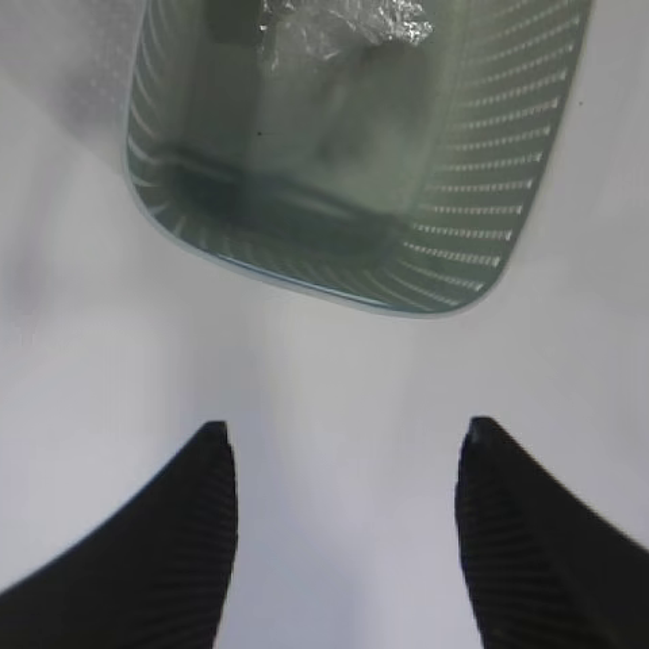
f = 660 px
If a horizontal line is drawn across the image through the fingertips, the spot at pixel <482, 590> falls below it.
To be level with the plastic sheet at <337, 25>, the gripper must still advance 214mm.
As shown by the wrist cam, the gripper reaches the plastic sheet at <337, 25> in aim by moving up.
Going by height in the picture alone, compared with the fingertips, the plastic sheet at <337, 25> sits higher.
